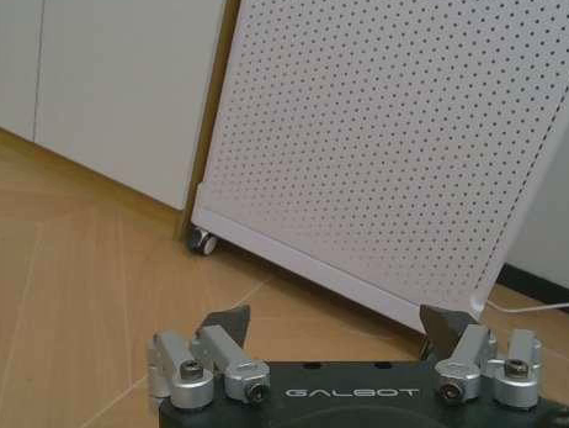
distance camera pixel (405, 284)
Report lengths in inches.

31.2

depth check: pixel (60, 193) vs pixel (464, 158), which is farther

pixel (60, 193)

Which one is less deep in the scene, pixel (472, 176) or pixel (232, 75)?

pixel (472, 176)

Is pixel (453, 37) or pixel (370, 185) the nearer one?

pixel (453, 37)

Estimate the real-world distance between pixel (453, 37) and pixel (472, 176). Report lengths in inches.

7.9

